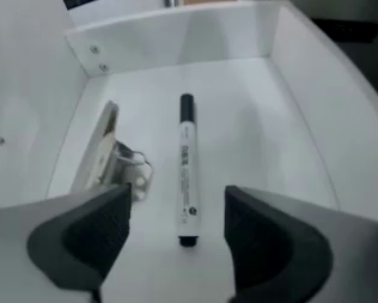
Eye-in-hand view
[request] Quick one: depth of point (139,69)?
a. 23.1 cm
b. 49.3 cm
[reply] a
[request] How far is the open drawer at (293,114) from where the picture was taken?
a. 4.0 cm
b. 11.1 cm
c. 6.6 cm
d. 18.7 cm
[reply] d
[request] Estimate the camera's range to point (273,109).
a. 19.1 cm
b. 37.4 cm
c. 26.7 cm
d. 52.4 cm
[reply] a
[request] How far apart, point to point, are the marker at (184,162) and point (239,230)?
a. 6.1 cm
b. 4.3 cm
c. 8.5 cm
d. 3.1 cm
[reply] c
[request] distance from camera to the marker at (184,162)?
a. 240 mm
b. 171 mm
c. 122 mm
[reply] b
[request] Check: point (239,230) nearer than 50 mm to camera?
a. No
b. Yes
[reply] a
